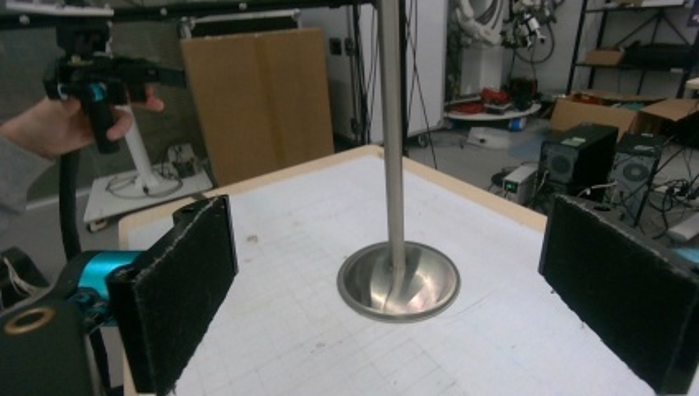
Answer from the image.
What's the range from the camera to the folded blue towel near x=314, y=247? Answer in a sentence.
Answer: The camera can't see the folded blue towel from here.
Could you estimate how far pixel x=248, y=195 is from the camera? Tell me briefly.
Answer: Close to 2.2 feet.
What's the depth to the pole near x=391, y=132? Tell me briefly.
Answer: About 1.1 feet from the camera.
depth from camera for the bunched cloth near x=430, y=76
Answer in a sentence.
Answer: I can't tell, because I don't see any bunched cloth.
Please compare pixel x=149, y=40 and pixel x=210, y=76 and say which is nearer to the camera. Tell me briefly.
Answer: Looks like pixel x=210, y=76.
